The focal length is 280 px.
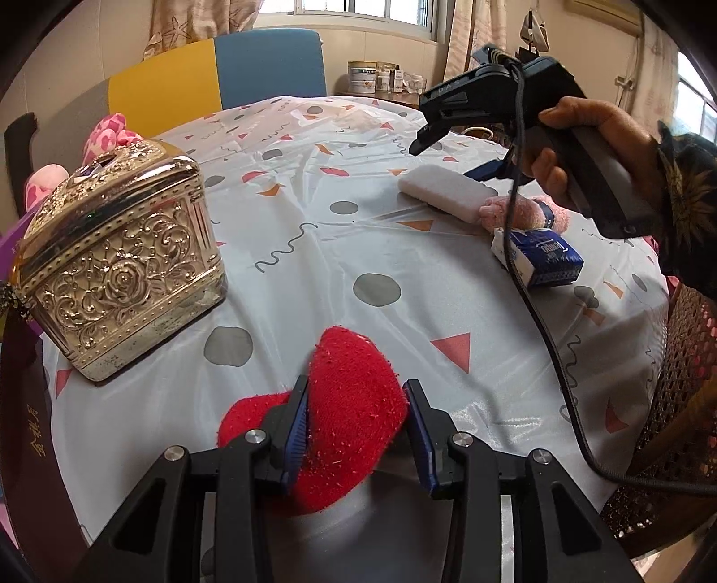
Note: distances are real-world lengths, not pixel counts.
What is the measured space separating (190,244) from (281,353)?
0.077m

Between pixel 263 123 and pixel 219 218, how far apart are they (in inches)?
14.17

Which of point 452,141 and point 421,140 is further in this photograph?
point 452,141

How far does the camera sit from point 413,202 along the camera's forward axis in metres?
0.266

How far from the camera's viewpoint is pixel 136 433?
101 mm

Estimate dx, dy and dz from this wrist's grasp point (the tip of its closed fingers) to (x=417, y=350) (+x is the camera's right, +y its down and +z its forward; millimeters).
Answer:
(34, -14, 16)

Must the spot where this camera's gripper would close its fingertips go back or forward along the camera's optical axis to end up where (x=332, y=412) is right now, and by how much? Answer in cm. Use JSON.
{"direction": "back", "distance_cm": 3.6}

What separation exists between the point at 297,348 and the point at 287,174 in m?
0.251

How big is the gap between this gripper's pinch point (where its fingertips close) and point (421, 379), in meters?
0.034

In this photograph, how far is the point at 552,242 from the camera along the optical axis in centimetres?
18.3

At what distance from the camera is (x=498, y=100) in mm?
146

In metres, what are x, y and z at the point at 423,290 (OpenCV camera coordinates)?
(0.045, -0.015, 0.179)

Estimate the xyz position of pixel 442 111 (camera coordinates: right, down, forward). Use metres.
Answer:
(0.074, -0.172, 0.180)

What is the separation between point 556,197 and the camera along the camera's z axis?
150 mm

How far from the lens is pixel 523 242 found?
181 mm

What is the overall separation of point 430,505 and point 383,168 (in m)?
0.357

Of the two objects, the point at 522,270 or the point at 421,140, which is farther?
the point at 421,140

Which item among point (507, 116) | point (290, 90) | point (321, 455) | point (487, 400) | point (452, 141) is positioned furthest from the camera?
point (290, 90)

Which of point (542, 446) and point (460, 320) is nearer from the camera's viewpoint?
point (542, 446)

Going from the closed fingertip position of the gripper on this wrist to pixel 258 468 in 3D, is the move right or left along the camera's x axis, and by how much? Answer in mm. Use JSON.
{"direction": "left", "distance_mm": 26}

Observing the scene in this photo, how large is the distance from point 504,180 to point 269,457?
44.9 centimetres

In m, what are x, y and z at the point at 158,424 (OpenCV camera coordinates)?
(-0.102, 0.058, 0.107)

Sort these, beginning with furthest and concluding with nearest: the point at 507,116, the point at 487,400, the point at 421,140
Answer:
the point at 421,140 > the point at 507,116 > the point at 487,400

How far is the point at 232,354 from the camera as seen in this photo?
14.0cm

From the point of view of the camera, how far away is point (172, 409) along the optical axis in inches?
4.48

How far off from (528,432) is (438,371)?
2.39 inches

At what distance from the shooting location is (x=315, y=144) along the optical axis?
0.368 meters
